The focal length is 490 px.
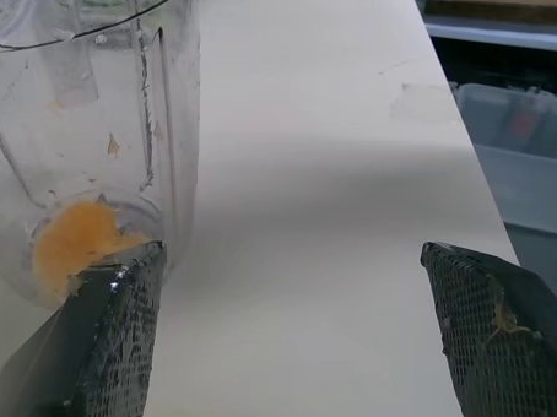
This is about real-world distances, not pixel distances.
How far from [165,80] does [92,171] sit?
0.040 metres

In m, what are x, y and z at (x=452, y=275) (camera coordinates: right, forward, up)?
(0.033, 0.093, -0.013)

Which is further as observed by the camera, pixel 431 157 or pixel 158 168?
pixel 431 157

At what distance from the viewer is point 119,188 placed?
17.9 centimetres

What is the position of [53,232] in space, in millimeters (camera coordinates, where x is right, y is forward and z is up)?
(-85, 176, -9)

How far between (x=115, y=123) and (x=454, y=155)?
27.6 cm

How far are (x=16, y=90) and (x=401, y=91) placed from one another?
35.5 centimetres

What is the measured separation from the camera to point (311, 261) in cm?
28.0

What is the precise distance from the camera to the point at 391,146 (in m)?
0.368

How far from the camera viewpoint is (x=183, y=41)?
0.163 meters

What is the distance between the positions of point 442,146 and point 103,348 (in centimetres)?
34.7

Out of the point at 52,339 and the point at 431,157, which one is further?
the point at 431,157

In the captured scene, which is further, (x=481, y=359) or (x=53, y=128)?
(x=53, y=128)

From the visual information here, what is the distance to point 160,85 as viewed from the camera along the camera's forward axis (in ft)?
0.540

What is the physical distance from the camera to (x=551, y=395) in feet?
0.206

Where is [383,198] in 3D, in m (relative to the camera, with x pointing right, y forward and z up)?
(0.069, 0.325, 0.007)

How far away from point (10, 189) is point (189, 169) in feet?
0.271

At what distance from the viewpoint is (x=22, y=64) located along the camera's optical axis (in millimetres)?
121

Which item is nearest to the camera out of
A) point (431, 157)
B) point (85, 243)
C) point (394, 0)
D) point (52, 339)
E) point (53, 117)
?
point (52, 339)

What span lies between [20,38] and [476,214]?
0.283 meters

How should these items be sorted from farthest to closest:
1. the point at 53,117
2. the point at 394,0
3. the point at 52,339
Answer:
the point at 394,0
the point at 53,117
the point at 52,339

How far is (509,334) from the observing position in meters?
0.072

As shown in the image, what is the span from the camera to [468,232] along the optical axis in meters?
0.306
